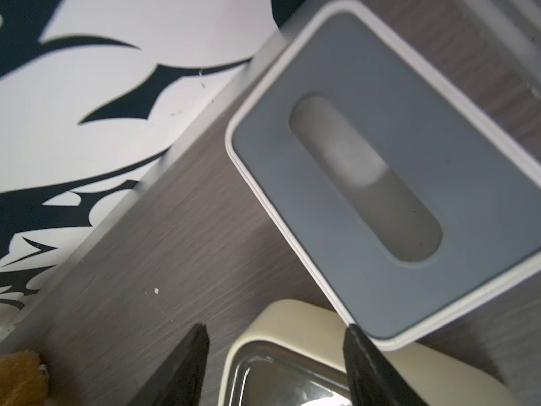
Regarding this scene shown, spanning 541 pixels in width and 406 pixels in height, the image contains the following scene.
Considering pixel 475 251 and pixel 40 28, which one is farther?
pixel 40 28

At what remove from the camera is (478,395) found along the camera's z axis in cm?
13.6

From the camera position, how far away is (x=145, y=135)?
271mm

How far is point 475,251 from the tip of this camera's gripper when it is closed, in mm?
128

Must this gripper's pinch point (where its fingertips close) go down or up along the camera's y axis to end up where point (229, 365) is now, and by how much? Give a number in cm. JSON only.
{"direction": "down", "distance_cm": 6.3}

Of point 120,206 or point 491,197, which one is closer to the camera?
point 491,197

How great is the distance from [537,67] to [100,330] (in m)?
0.562

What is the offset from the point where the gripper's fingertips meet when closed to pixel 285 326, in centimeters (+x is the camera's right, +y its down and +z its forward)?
(0.7, 3.4, 7.3)

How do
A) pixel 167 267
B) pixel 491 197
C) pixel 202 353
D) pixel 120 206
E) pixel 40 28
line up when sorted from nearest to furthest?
pixel 202 353, pixel 491 197, pixel 40 28, pixel 167 267, pixel 120 206

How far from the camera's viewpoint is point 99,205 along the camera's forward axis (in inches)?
13.17

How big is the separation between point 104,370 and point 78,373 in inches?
2.94

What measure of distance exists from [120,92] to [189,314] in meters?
0.234

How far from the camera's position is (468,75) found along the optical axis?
0.546 feet

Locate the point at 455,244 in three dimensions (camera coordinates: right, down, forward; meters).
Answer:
(0.115, 0.024, 0.135)

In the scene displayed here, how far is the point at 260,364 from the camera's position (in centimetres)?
16.4

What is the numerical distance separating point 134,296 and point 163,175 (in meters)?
0.165

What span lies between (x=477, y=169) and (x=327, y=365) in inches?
5.62

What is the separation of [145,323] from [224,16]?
1.149 feet

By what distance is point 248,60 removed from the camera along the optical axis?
0.252m

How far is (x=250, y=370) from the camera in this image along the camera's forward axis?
0.548ft

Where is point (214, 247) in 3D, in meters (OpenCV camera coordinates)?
(-0.064, 0.048, 0.266)

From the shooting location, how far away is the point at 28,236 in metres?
0.315

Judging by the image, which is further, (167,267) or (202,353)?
(167,267)

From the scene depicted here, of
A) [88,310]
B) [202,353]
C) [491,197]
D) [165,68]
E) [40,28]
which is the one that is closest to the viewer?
[202,353]

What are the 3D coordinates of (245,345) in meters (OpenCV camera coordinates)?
(-0.018, 0.097, 0.165)

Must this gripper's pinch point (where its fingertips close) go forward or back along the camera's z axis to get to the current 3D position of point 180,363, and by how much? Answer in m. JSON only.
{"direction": "back", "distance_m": 0.023}

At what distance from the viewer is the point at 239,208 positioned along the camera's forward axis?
0.825 feet
